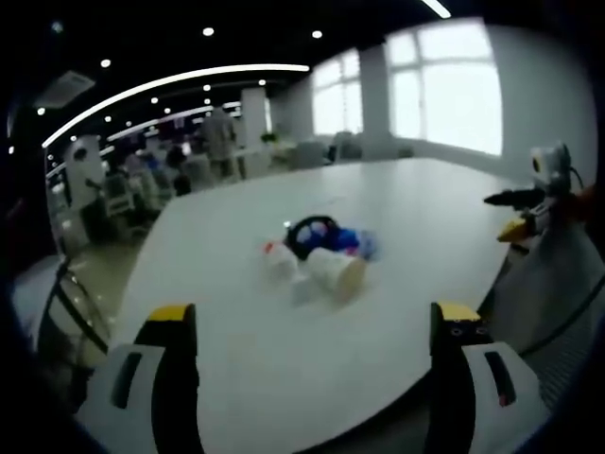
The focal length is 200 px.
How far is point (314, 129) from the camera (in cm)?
466.0
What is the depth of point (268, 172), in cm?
339.3
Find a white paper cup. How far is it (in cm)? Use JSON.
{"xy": [338, 271], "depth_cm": 28.7}
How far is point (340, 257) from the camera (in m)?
0.315
